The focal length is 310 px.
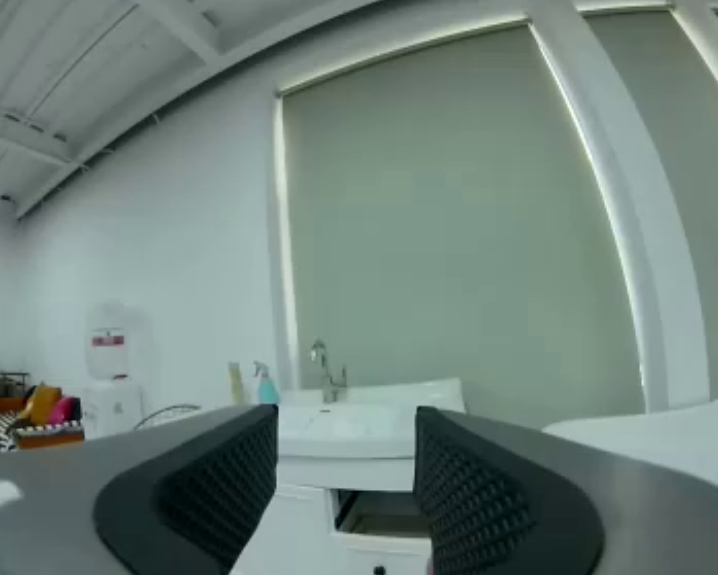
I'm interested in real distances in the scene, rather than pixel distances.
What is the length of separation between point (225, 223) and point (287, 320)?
0.589m

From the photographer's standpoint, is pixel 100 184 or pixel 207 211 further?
pixel 100 184

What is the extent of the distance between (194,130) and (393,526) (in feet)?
7.136

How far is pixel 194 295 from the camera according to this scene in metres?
1.527

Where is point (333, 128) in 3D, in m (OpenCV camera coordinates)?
(-0.134, -0.831, 1.493)

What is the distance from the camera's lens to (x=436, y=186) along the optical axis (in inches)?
52.11

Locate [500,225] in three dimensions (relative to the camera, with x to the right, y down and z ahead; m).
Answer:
(0.603, -0.256, 1.237)

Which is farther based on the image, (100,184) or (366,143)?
(100,184)

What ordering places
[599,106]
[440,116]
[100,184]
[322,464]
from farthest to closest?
[100,184], [440,116], [599,106], [322,464]

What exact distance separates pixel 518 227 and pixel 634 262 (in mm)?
496

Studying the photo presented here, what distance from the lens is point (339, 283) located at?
143.9 centimetres

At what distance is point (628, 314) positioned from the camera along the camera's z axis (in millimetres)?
1060

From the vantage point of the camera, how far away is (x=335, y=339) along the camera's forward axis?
1.431 meters

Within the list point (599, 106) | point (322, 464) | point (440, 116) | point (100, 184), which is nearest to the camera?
point (322, 464)

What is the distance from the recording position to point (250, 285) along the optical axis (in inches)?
55.47

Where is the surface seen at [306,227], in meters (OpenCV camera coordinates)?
(-0.262, -0.297, 1.505)

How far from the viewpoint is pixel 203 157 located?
1583mm

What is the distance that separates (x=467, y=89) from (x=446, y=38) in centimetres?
34.9

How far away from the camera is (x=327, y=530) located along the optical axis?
751 mm

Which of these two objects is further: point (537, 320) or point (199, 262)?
point (199, 262)

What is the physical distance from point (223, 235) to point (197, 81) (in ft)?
3.364

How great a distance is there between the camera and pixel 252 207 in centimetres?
143.5

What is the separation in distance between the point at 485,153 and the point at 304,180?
0.900 m
